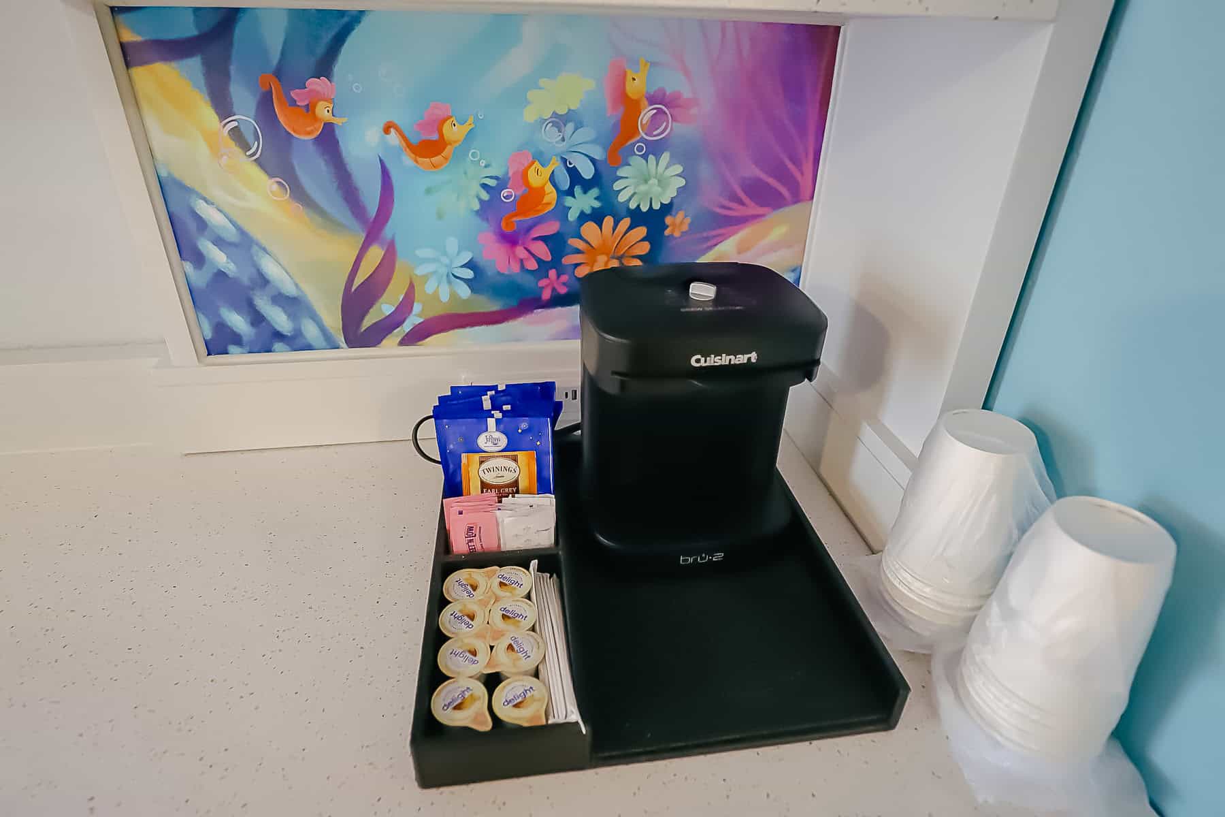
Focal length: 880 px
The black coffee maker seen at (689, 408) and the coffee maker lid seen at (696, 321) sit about 8.4 cm from each other.
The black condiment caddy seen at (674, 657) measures 29.6 cm across.
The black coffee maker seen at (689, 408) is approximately 13.9 cm in width.
